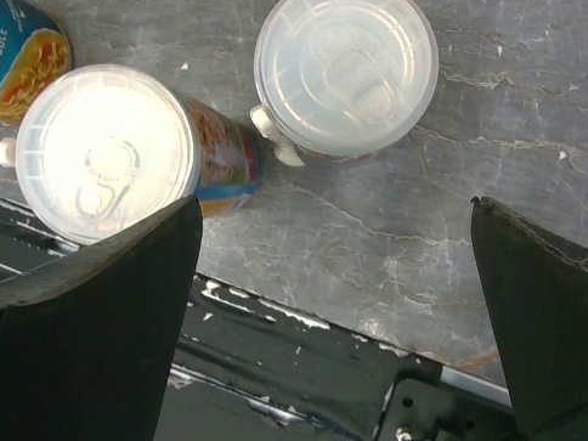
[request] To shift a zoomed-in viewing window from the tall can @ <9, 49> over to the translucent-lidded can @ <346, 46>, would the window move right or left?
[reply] right
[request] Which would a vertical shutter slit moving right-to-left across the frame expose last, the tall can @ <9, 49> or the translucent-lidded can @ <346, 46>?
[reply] the tall can
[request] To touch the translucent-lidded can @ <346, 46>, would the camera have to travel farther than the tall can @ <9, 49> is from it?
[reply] no
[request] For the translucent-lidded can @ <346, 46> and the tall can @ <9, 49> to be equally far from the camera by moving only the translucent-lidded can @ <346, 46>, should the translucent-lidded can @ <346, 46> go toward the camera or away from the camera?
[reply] away from the camera
